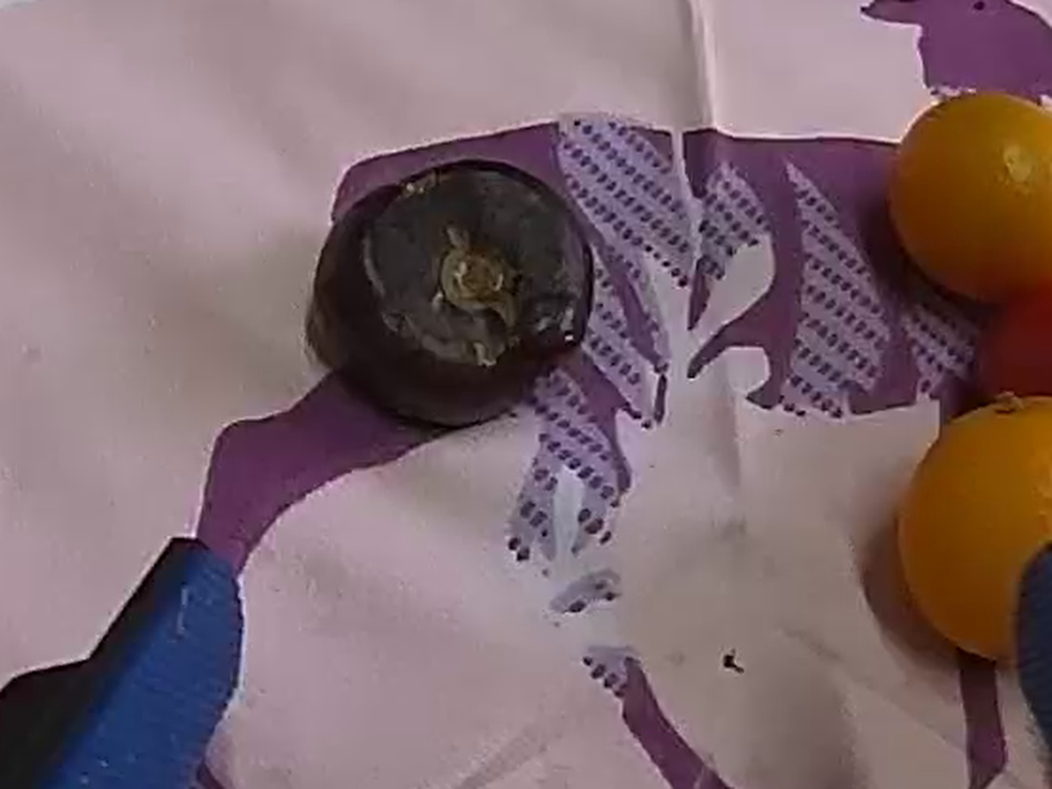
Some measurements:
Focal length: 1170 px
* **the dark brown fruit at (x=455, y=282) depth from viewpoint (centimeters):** 16
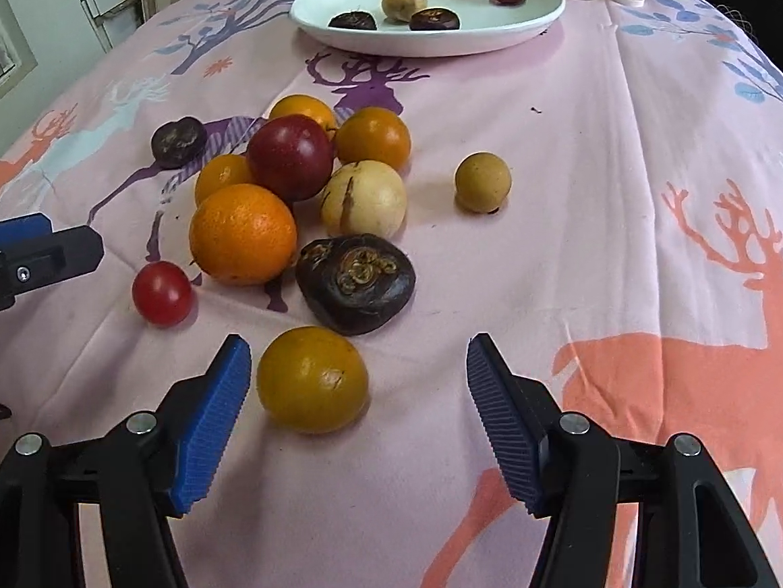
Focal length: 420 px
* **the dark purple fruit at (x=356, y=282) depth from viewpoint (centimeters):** 16
